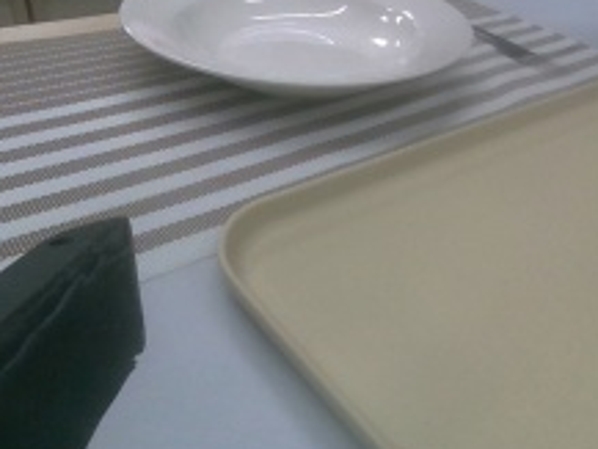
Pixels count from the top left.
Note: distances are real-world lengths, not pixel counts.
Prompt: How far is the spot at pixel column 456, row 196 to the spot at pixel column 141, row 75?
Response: 20.3 centimetres

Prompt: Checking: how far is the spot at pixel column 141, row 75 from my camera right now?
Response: 36.2 centimetres

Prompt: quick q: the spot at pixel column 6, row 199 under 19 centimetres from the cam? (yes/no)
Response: No

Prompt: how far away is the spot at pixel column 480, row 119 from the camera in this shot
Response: 33.6 centimetres

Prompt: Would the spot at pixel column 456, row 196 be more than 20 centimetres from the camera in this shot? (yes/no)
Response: Yes

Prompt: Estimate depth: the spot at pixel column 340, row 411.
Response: 17.3 centimetres

